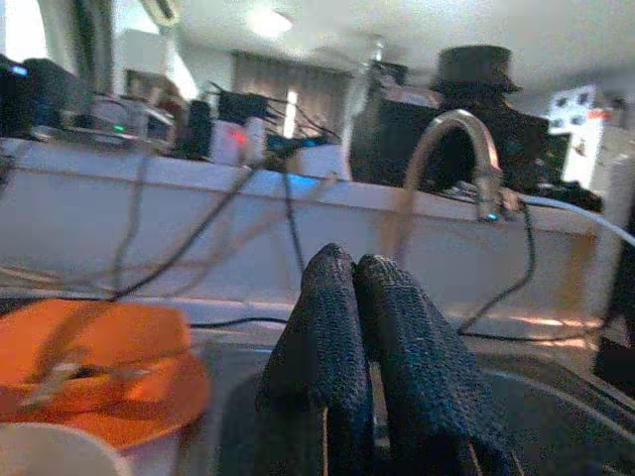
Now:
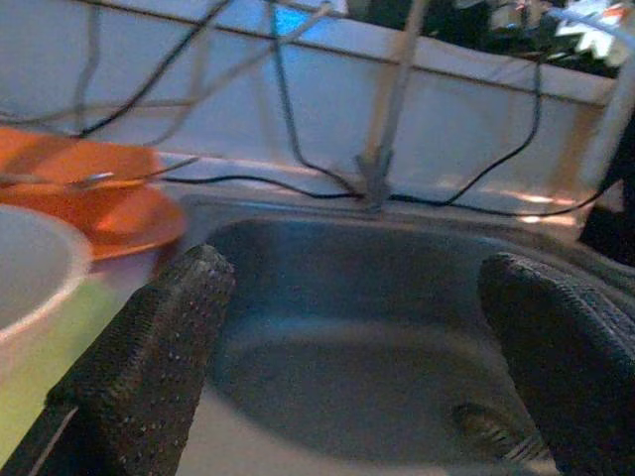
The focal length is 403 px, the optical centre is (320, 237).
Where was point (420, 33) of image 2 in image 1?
[417, 188]
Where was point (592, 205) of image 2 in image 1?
[600, 335]
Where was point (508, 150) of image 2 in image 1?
[510, 279]
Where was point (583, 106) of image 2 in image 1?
[576, 237]
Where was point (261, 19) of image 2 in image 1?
[278, 187]
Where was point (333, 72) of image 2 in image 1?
[342, 225]
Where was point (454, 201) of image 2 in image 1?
[466, 330]
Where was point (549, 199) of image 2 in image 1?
[558, 323]
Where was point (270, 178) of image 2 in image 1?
[284, 318]
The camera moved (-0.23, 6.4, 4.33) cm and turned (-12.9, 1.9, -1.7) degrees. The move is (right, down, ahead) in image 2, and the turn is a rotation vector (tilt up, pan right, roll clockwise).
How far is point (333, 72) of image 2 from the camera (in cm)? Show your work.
Match in image 1: (342, 225)
Lens distortion: small
With the camera's turn undone = (342, 225) rotated by (12.9, -1.9, 1.7) degrees = (331, 133)
Disparity in y = 133 − 72 = 61 px
Pixels from centre = 133 − 237 = -104 px
Depth = (focal length × move down − pixels from centre × move ahead) ÷ disparity = (403 × 6.4 − (-104) × 4.33) ÷ 61 = (2579.2 − (-450.32)) ÷ 61 = 3029.52 ÷ 61 = 49.7 cm
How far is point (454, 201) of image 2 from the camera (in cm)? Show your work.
Match in image 1: (466, 330)
Lens distortion: small
With the camera's turn undone = (466, 330) rotated by (12.9, -1.9, 1.7) degrees = (446, 241)
Disparity in y = 241 − 201 = 40 px
Pixels from centre = 241 − 237 = 4 px
Depth = (focal length × move down − pixels from centre × move ahead) ÷ disparity = (403 × 6.4 − 4 × 4.33) ÷ 40 = (2579.2 − 17.32) ÷ 40 = 2561.88 ÷ 40 = 64.0 cm
